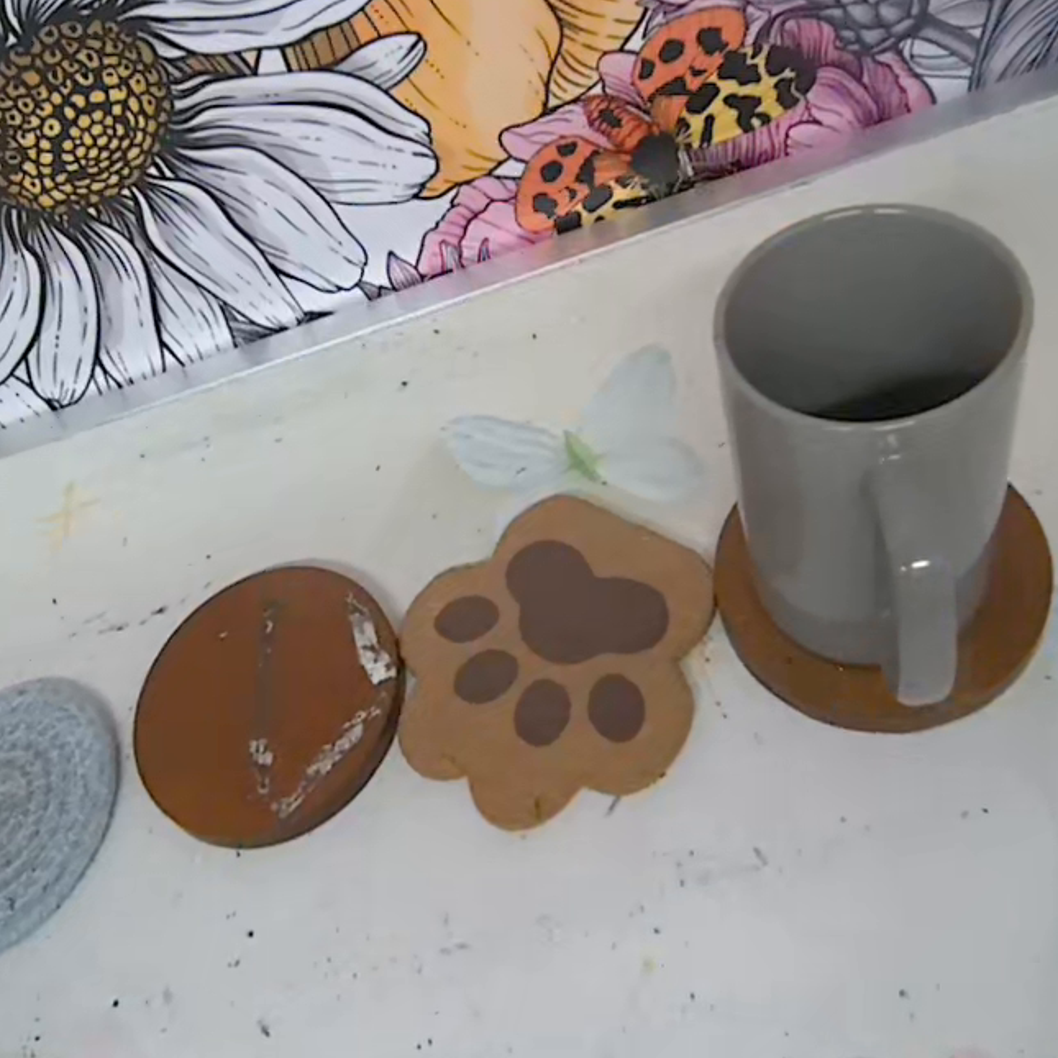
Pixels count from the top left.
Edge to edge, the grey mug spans 3 inches.
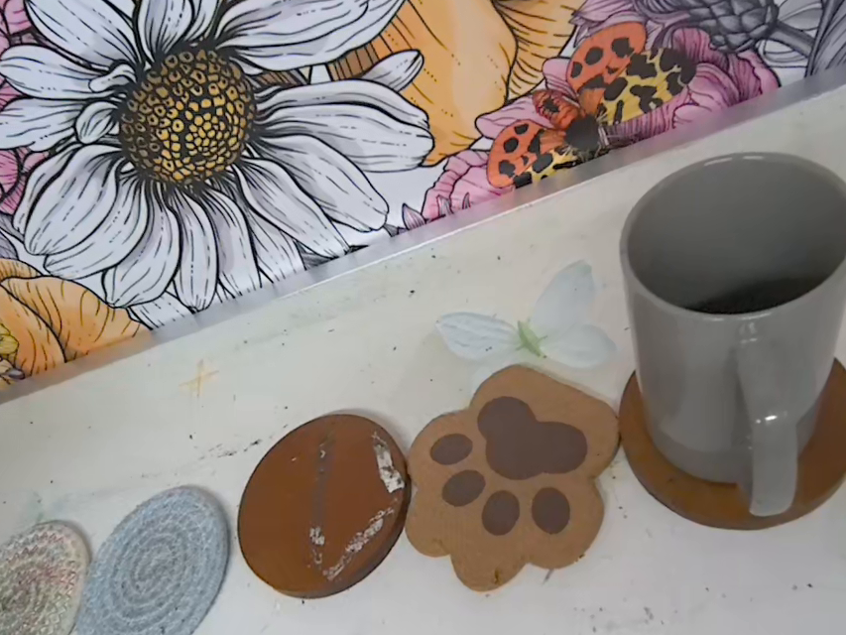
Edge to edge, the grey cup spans 3 inches.
